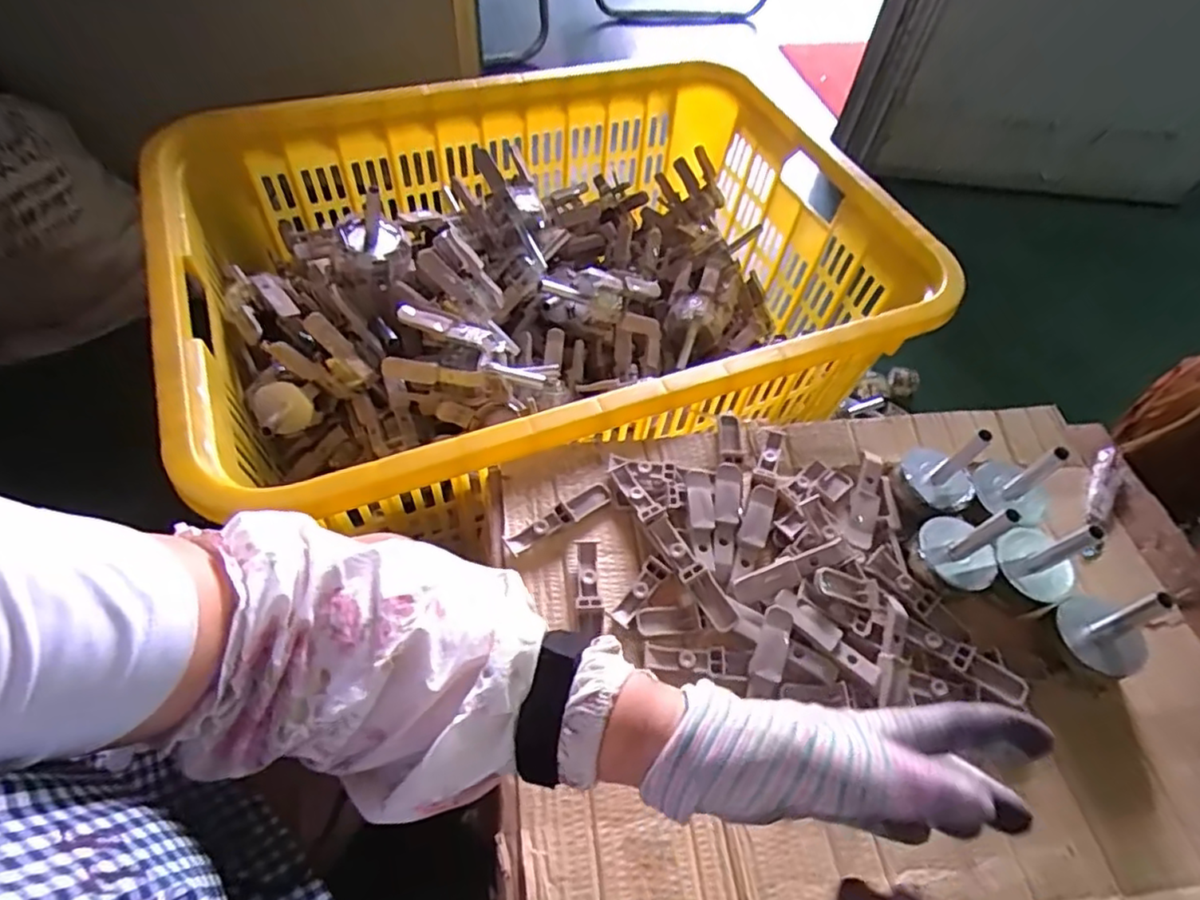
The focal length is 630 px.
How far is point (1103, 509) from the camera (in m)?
0.564
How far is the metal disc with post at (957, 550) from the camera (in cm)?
48.0
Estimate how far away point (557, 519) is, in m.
0.507
